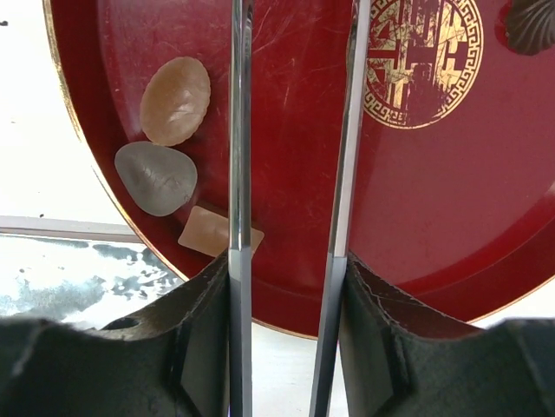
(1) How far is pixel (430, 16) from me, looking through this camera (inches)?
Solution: 6.7 in.
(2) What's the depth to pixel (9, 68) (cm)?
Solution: 15.8 cm.
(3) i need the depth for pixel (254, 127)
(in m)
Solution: 0.177 m.
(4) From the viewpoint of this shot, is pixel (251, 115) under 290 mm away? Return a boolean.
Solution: True
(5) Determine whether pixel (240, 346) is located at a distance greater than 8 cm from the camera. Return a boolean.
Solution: True
